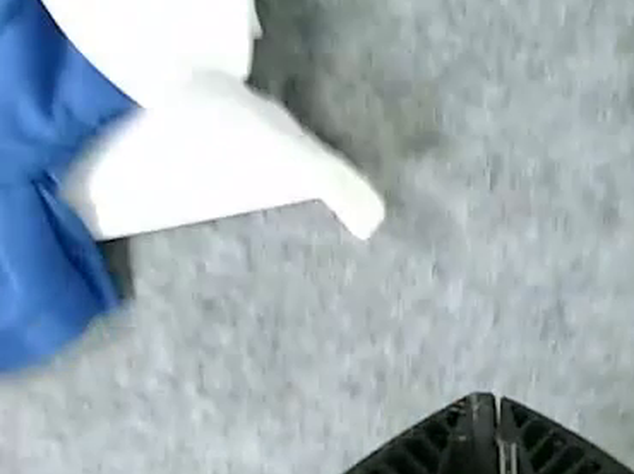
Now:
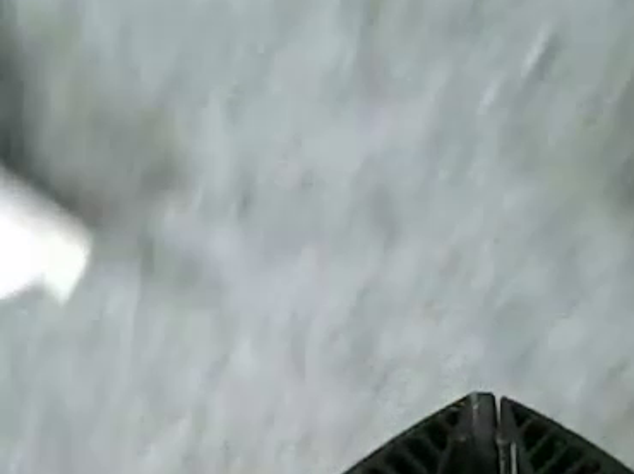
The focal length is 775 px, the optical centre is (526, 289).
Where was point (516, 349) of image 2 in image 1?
out of view
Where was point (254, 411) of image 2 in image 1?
[448, 344]
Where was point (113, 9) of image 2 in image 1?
out of view
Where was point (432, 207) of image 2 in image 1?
out of view
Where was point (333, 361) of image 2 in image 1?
[527, 317]
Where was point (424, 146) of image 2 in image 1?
out of view
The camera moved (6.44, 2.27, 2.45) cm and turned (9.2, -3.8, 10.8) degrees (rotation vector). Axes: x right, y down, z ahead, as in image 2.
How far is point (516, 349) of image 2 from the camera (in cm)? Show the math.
Match in image 1: out of view, so can't triangulate
Estimated depth: about 18.3 cm
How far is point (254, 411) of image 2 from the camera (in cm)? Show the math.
Match in image 1: (448, 344)
Lens distortion: small
With the camera's turn undone = (448, 344) rotated by (-9.2, 3.8, -10.8) degrees = (522, 480)
Parallax in x = 522 - 254 = 268 px
Pixels from centre = 522 - 526 = -4 px
Depth = (focal length * move right - pixels from centre * move ahead) / parallax = (775 * 6.44 - (-4) * 2.45) / 268 = (4991 - (-9.8)) / 268 = 5000.8 / 268 = 18.7 cm
